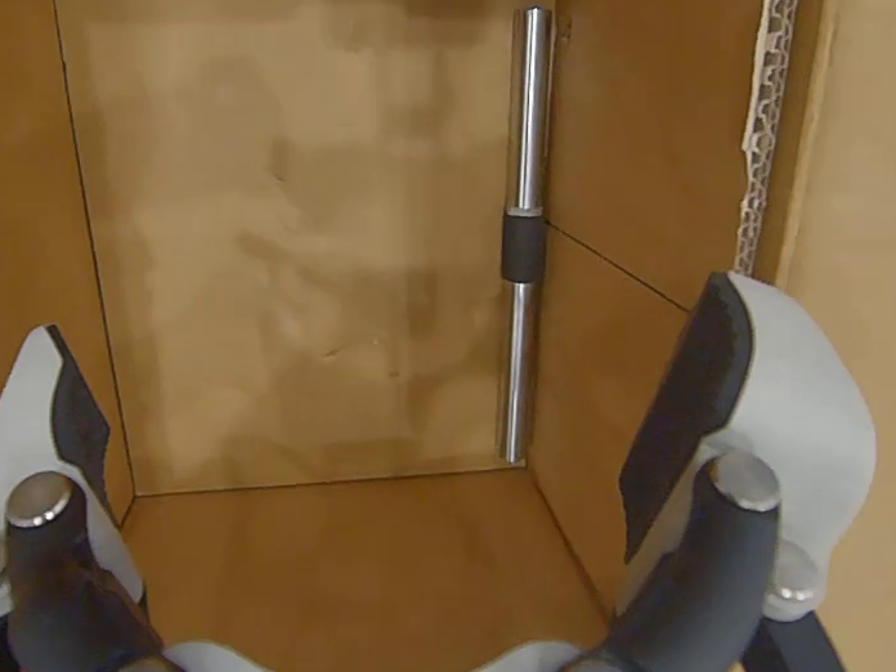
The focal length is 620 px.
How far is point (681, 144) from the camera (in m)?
0.191
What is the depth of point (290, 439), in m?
0.337
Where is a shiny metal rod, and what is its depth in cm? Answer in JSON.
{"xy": [531, 50], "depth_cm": 27.4}
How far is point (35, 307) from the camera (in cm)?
24.6
